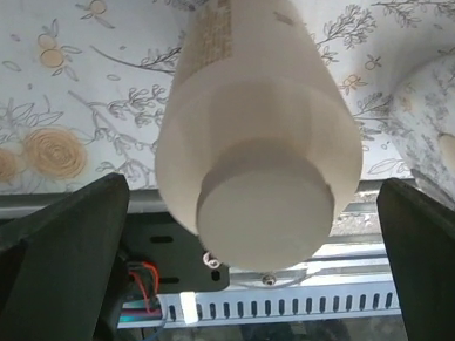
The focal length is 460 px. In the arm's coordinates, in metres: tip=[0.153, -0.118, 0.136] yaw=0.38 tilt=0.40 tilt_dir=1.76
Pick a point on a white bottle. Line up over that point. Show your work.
White bottle: at (259, 145)
Going straight down, the gripper lands at: (246, 185)
Gap right in the picture ~ 0.003 m
Gap up in the picture ~ 0.021 m
Picture right, in the arm's axes = (cos(yaw), sin(yaw)) = (cos(0.38), sin(0.38)) = (0.929, 0.371)
Picture up, in the arm's axes = (-sin(yaw), cos(yaw)) = (-0.371, 0.929)
Move = gap right * picture right + gap up * picture up = 0.003 * (0.929, 0.371) + 0.021 * (-0.371, 0.929) = (-0.005, 0.021) m
New position = tip + move = (0.153, -0.118) + (-0.005, 0.021) = (0.148, -0.097) m
Distance to move = sqrt((-0.005)**2 + 0.021**2) = 0.022 m
Lined up before the move (within 0.02 m)? 0.022 >= 0.02, so no
